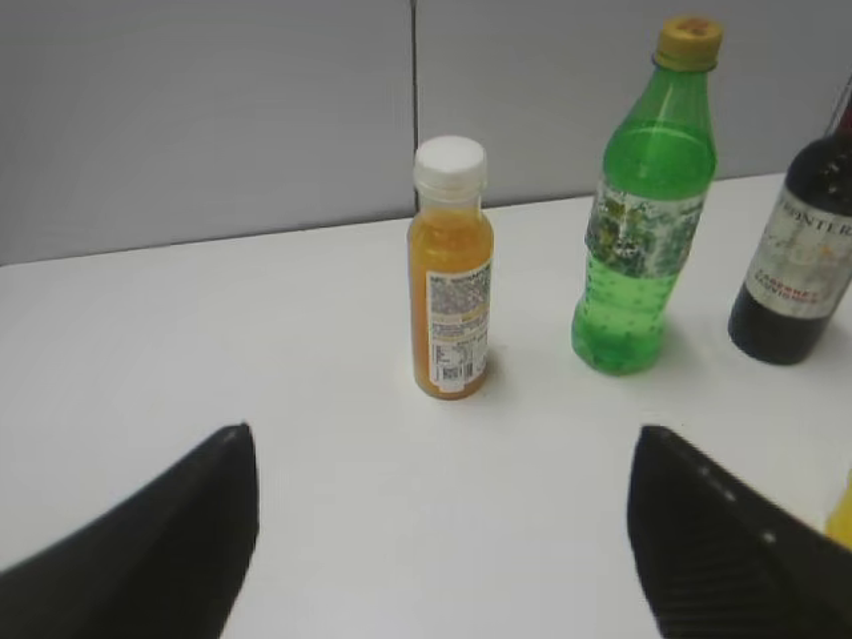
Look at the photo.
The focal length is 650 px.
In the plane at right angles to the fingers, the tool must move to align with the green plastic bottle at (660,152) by 116 millimeters to the right and 25 millimeters up.
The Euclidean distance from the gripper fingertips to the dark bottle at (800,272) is 368 millimeters.
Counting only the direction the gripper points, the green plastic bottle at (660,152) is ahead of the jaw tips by 246 millimeters.
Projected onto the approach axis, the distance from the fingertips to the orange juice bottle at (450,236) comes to 241 millimeters.
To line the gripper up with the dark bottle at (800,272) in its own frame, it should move 225 millimeters to the right and 53 millimeters down.
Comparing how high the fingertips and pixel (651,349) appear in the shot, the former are lower.
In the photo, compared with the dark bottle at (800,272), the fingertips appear lower.
